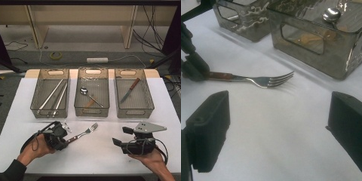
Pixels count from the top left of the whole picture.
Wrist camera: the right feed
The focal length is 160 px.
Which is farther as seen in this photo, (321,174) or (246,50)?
(246,50)

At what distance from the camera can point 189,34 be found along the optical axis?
26.5 centimetres

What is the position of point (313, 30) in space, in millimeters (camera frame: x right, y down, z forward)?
(55, -79, 219)

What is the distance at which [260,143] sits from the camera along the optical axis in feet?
0.64

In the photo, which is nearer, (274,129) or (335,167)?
(335,167)

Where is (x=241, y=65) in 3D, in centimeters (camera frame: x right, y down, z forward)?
(-5.5, -4.5, 29.8)

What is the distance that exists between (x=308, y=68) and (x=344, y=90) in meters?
0.07

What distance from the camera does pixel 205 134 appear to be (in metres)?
0.07

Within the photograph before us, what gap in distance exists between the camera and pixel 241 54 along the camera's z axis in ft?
1.05

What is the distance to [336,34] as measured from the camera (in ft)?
0.65

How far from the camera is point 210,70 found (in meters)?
0.30

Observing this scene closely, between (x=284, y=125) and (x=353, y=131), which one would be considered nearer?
(x=353, y=131)

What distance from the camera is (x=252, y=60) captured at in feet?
1.00

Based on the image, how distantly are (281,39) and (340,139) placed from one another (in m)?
0.23

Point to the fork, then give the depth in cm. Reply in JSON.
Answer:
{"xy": [263, 80], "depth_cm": 26.3}

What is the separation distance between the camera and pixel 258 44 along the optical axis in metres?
0.34

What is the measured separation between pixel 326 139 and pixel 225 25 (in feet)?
1.11

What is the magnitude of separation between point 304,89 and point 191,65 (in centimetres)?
18.3
